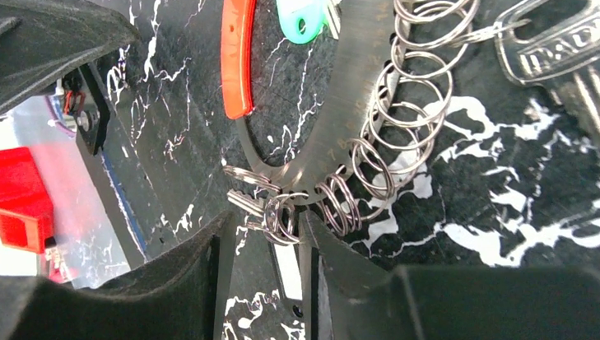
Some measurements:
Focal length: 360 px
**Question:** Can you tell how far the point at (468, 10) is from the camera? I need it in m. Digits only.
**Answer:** 0.099

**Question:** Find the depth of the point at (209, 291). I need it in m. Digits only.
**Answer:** 0.101

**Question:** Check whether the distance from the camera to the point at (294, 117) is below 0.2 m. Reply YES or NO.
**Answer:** YES

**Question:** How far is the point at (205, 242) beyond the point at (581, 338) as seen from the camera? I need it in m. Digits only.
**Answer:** 0.072

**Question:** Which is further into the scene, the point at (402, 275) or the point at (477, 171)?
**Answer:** point at (477, 171)

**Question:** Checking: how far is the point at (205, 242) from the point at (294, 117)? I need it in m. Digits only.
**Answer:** 0.070

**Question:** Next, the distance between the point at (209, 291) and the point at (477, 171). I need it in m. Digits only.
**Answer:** 0.085

